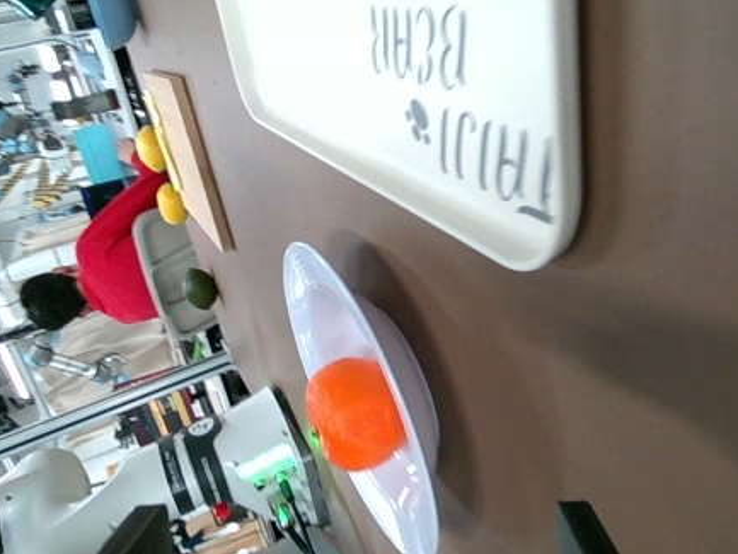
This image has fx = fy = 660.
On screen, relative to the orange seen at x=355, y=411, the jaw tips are lower.
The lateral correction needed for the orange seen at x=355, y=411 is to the left.
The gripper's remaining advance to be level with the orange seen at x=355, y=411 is 23.2 cm.
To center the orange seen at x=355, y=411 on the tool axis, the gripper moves 1.9 cm left and 5.2 cm down.
